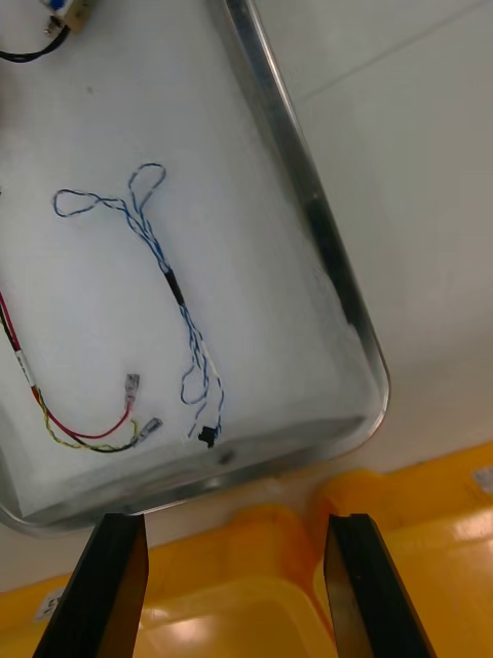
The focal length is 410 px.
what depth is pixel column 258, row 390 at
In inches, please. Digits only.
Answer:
9.2
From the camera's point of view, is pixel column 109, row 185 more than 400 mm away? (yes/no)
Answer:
no
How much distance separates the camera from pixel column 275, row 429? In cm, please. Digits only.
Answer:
23.2
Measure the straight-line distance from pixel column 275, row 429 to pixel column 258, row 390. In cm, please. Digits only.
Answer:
2.4
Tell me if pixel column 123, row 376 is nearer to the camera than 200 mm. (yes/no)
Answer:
no
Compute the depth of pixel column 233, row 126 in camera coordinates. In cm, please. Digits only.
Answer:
20.4
